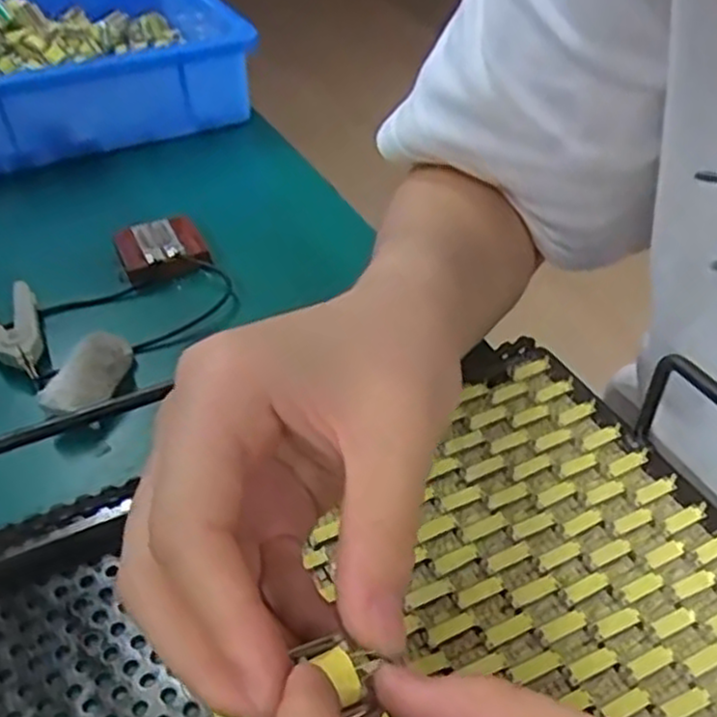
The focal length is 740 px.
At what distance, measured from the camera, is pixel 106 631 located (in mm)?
263

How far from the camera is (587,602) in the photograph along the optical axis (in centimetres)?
24.8

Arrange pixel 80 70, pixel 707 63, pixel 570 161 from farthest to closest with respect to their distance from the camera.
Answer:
pixel 80 70 → pixel 570 161 → pixel 707 63

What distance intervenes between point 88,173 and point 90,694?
431 millimetres

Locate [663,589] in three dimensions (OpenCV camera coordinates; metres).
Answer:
(0.109, 0.083, 0.251)

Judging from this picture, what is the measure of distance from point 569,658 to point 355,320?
13.3cm

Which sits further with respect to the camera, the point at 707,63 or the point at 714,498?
the point at 714,498

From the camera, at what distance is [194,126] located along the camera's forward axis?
0.607 m

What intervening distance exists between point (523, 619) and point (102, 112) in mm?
472

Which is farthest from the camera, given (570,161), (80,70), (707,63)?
(80,70)

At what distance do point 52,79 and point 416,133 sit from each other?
298 mm

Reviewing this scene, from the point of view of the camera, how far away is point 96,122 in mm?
568

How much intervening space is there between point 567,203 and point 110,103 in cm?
36.3

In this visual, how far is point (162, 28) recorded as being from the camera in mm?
725

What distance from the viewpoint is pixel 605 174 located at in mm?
314

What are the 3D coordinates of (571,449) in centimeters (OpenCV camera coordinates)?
(9.0, 4.0, 30.6)

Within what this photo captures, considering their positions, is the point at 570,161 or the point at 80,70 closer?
the point at 570,161

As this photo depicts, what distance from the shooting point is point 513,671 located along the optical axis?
229mm

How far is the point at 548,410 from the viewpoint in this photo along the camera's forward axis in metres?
0.322

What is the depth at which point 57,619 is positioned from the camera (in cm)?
26.9

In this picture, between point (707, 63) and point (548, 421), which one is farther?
point (548, 421)

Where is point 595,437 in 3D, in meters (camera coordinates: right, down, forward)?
(0.101, 0.035, 0.310)

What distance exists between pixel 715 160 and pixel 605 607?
16.6cm
